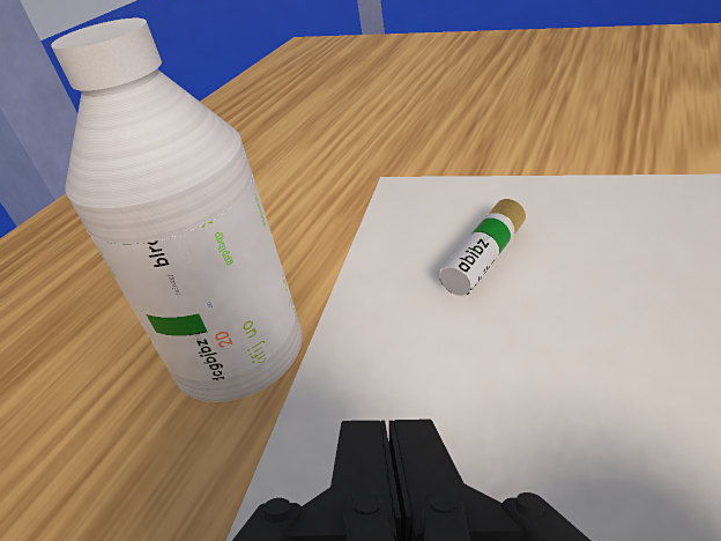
Input: Can you measure the bottle at (176, 216) to the battery at (482, 247) (cm)? Reply in plain English.
Output: Between the bottle at (176, 216) and the battery at (482, 247), the distance is 15.0 centimetres.
Input: From the camera, how far is the bottle at (176, 216) (cm)? Reply in plain English.
Output: Seen from the camera, the bottle at (176, 216) lies at a depth of 18.0 centimetres.
Input: Work out whether the battery at (482, 247) or pixel (603, 377) is the more distant one. Reply in plain English.
Output: Between the battery at (482, 247) and pixel (603, 377), the greater distance from the camera belongs to the battery at (482, 247).
Input: Which has more distance from the camera: pixel (713, 206) or pixel (688, 104)? Reply in plain English.
Output: Looking at pixel (688, 104) and pixel (713, 206), the one further back is pixel (688, 104).
